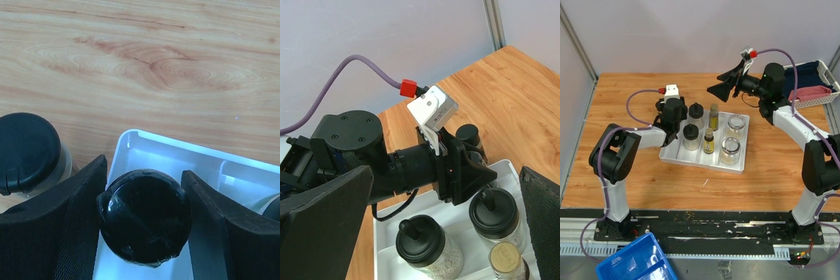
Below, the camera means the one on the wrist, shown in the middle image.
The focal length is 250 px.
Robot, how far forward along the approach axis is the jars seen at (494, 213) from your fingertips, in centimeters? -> roughly 4.9 centimetres
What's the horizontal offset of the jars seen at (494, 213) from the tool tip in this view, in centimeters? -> right: 5.7 centimetres
